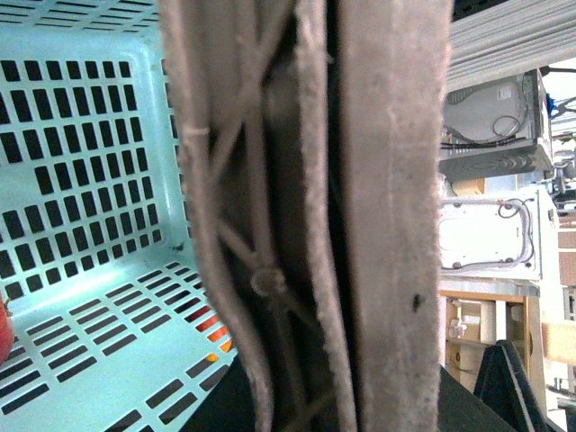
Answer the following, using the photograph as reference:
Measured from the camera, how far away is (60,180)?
275 mm

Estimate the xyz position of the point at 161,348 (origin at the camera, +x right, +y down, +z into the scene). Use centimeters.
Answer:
(-8.9, 9.0, 25.0)

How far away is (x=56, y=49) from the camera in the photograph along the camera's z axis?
252 mm

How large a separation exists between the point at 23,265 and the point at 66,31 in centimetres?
17.4

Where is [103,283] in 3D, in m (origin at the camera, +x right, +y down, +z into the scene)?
(-0.160, 0.055, 0.310)

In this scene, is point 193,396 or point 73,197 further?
point 73,197

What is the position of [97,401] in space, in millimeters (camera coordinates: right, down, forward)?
(-116, 110, 216)

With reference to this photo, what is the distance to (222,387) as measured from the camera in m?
0.062

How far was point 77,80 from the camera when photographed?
0.267 m

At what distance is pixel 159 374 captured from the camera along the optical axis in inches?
9.15

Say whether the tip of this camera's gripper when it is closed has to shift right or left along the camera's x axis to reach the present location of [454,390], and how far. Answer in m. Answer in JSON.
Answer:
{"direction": "right", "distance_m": 0.020}

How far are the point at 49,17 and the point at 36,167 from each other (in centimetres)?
10.2

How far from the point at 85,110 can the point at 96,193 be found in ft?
0.216

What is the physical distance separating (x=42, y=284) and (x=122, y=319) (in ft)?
0.232

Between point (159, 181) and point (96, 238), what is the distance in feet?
0.245

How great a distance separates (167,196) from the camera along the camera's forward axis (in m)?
0.347

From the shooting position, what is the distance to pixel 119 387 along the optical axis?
0.225 meters

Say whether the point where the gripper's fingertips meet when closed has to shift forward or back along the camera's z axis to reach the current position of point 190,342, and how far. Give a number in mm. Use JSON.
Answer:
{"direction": "forward", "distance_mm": 153}

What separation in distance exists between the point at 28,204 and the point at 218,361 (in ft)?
0.597

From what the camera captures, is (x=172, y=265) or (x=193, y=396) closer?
(x=193, y=396)

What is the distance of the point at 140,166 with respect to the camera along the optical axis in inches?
12.59

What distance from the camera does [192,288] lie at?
310 millimetres

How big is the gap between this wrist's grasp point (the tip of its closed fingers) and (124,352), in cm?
20.4

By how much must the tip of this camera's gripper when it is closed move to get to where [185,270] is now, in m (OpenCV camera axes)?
(-0.104, 0.026, 0.232)
